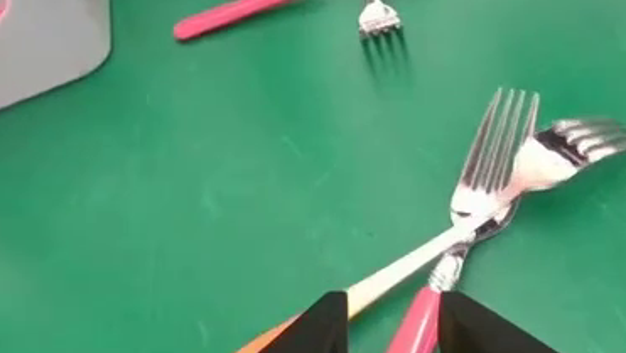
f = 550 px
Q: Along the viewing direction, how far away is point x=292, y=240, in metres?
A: Roughly 0.251 m from the viewpoint.
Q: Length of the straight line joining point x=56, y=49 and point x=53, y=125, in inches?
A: approx 2.0 in
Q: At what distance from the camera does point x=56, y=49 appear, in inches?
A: Depth: 14.7 in.
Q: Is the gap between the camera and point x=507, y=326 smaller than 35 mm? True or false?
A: False
